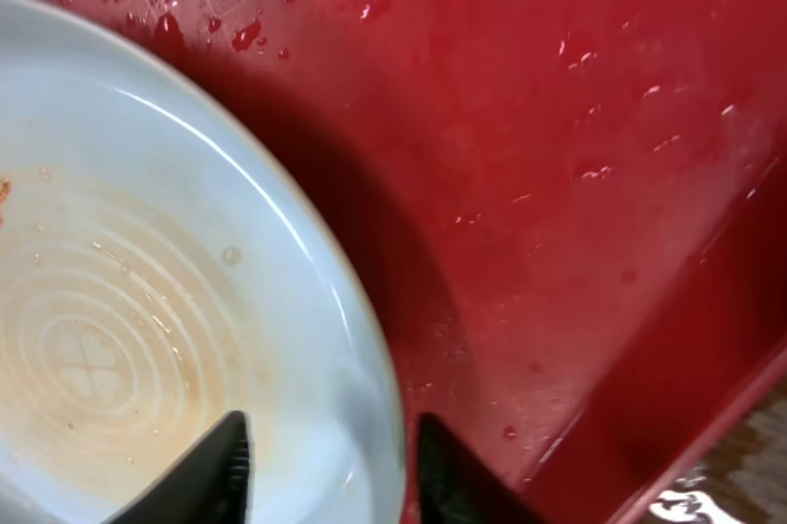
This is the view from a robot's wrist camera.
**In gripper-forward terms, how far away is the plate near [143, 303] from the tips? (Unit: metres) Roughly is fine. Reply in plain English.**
About 0.02 meters.

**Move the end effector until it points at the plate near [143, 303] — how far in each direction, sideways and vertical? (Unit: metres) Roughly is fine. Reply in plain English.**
0.04 meters to the left and 0.02 meters up.

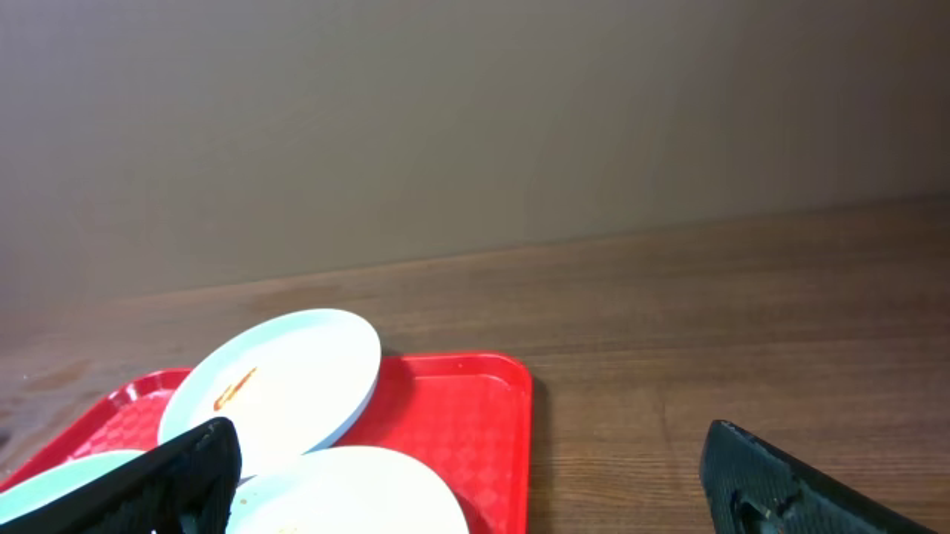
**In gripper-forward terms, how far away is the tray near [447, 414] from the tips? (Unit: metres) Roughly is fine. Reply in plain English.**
About 0.21 meters.

